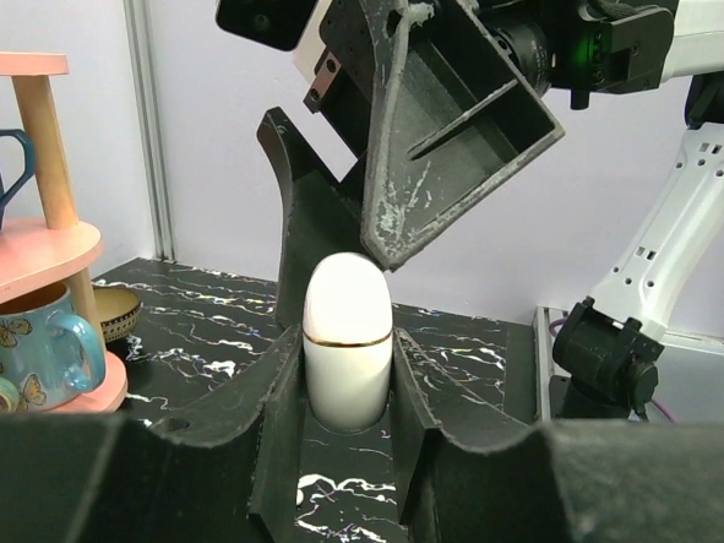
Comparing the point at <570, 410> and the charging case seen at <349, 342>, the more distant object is the point at <570, 410>.
